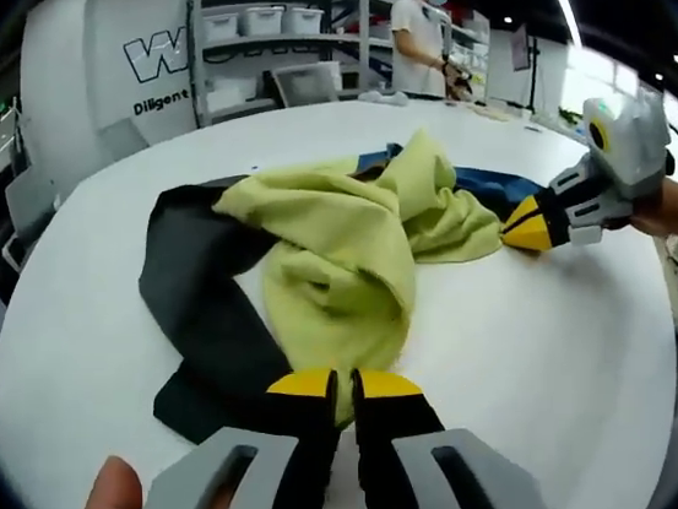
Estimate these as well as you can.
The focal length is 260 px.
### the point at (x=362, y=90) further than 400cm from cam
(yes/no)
no

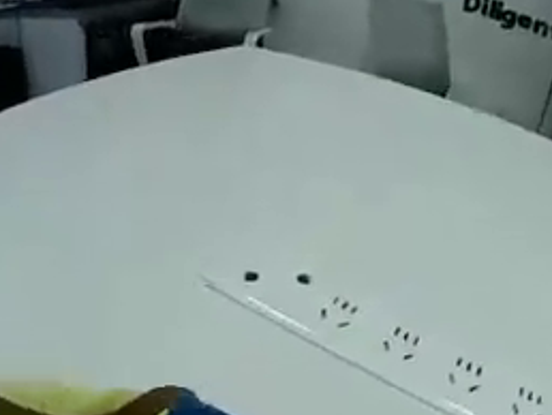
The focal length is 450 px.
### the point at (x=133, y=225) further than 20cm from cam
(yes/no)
yes

